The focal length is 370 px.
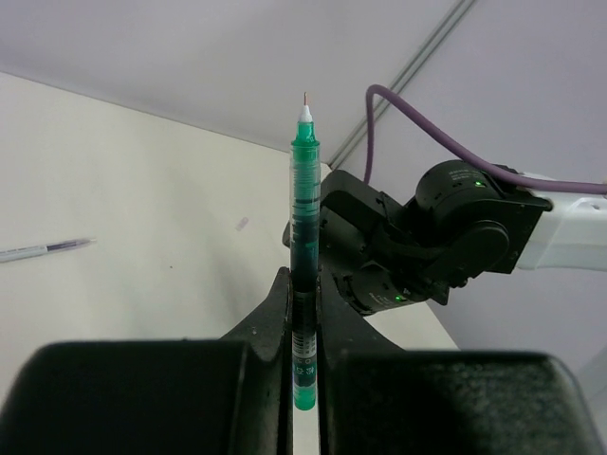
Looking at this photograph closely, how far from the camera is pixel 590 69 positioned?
0.689m

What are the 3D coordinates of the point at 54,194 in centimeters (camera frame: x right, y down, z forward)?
(-30.5, -4.1, 44.1)

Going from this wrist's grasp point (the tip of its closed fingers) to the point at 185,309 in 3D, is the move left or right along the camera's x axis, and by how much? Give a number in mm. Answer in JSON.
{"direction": "left", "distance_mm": 144}

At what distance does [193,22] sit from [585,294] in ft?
2.789

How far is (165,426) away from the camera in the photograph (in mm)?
31

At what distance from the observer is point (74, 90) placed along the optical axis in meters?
0.611

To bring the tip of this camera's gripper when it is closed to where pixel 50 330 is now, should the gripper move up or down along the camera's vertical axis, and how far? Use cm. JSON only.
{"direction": "down", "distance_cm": 7.4}

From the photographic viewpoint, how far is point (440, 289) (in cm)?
27.7

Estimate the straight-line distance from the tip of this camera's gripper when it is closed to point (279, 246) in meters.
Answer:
0.492

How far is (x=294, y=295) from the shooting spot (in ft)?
0.363

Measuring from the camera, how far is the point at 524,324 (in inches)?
29.16

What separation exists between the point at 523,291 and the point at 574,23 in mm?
531

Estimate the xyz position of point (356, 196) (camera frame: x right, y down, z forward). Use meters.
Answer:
(0.033, -0.022, 0.255)

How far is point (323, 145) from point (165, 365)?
101.0 cm

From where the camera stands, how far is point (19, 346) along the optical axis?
1.029 ft

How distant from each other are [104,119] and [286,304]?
0.624 metres

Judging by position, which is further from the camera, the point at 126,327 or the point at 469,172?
the point at 126,327

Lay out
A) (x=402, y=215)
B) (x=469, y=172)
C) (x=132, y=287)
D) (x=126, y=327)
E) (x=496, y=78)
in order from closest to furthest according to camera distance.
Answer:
(x=469, y=172)
(x=402, y=215)
(x=126, y=327)
(x=132, y=287)
(x=496, y=78)

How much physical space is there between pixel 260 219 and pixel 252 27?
0.354m

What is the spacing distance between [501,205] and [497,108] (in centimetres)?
68.4

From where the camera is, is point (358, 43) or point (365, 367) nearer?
point (365, 367)

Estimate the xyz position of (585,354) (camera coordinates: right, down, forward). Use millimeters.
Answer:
(508, 229, 672)

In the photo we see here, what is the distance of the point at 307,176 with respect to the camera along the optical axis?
0.111 meters

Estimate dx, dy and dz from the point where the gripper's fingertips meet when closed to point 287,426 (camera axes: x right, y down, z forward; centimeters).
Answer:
(-0.2, 1.6, -8.5)

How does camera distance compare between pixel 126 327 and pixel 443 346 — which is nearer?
pixel 126 327

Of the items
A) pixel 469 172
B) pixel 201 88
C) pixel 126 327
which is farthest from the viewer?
pixel 201 88

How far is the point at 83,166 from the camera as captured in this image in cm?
49.9
